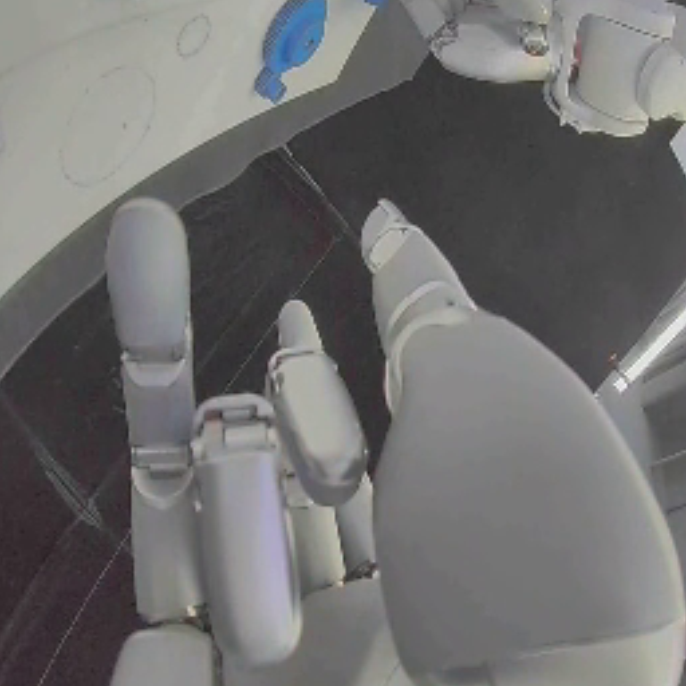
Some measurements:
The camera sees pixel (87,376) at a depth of 23.8 inches.
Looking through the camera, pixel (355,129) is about 37.0 inches away.
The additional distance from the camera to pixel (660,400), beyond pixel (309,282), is 34.3 inches.
